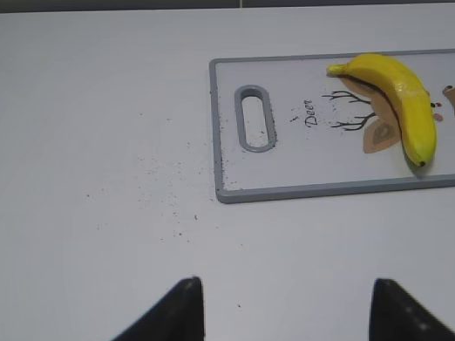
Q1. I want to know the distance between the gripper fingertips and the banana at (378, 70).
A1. The banana at (378, 70) is 43.3 cm away.

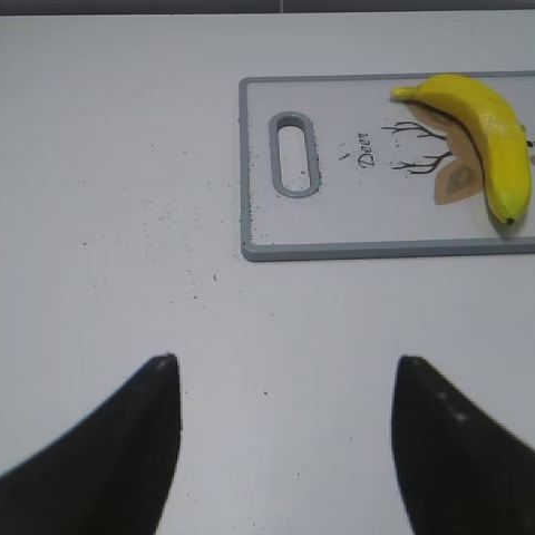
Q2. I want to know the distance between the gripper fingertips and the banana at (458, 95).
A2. The banana at (458, 95) is 43.5 cm away.

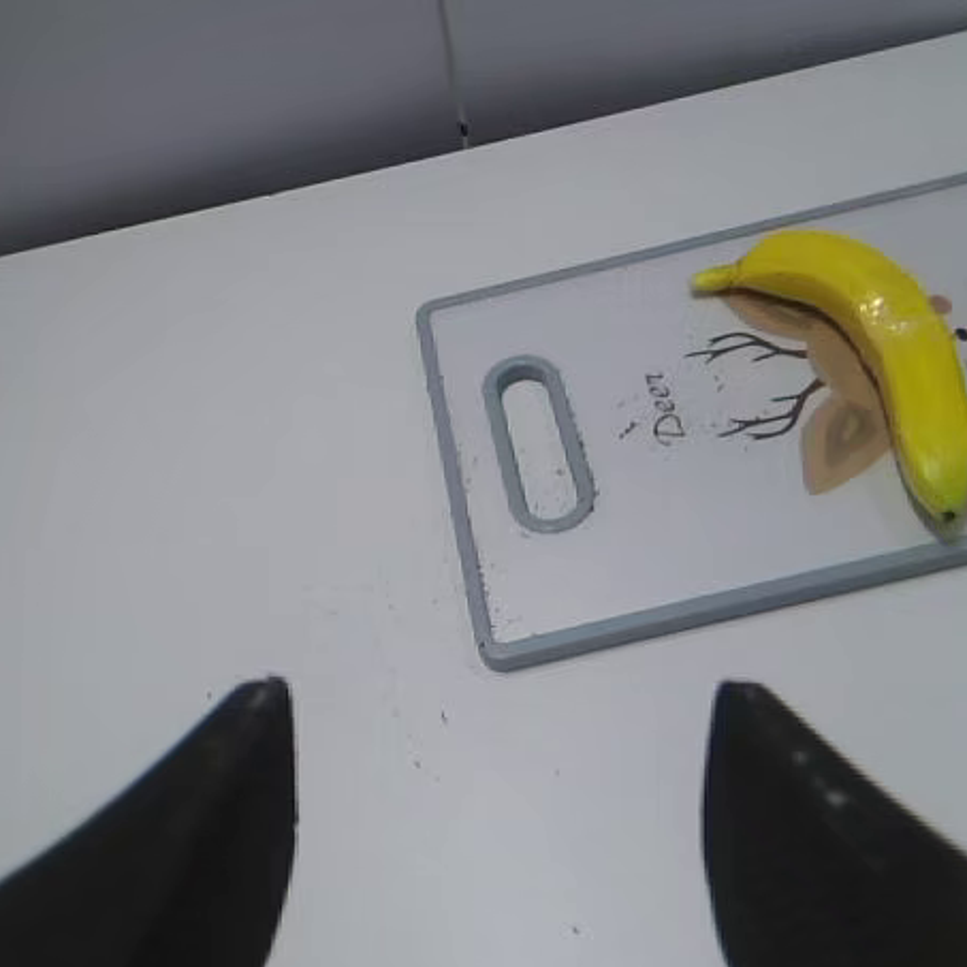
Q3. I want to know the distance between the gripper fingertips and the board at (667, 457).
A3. The board at (667, 457) is 38.6 cm away.

